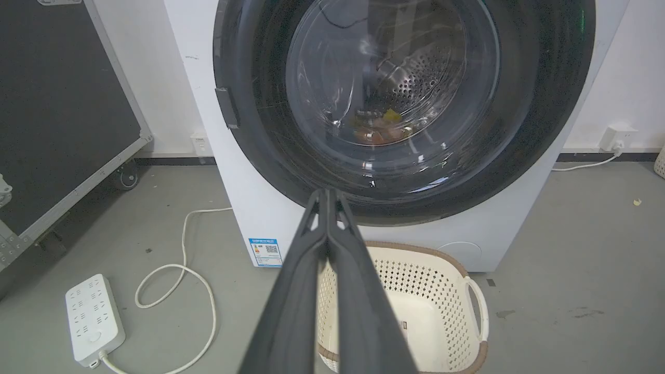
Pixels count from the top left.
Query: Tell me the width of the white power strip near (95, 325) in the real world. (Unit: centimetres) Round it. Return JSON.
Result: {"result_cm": 12}
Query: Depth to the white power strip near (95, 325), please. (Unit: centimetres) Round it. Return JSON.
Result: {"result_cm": 57}
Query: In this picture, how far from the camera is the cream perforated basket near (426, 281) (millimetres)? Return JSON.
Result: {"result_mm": 578}
